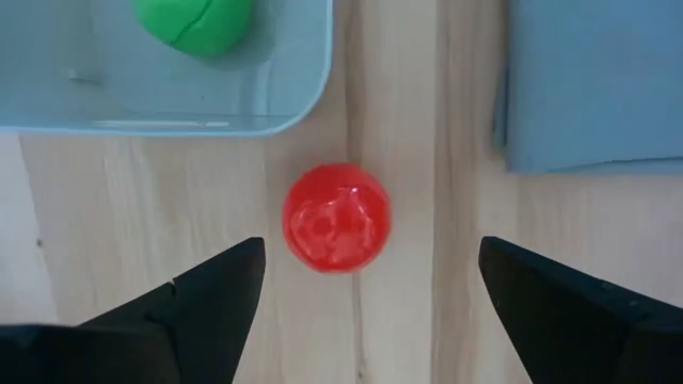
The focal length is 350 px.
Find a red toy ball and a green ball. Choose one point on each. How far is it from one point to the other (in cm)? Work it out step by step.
Red toy ball: pixel (337, 206), depth ≈ 15.7 cm
Green ball: pixel (200, 26), depth ≈ 14.1 cm
Gap across the image ≈ 9.4 cm
Depth gap = 15.7 - 14.1 = 1.6 cm
Distance = sqrt(gap across the image^2 + depth gap^2) = sqrt(9.4^2 + 1.6^2) = 9.5 cm
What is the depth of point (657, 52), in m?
0.162
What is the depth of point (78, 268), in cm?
21.0
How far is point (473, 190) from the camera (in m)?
0.191
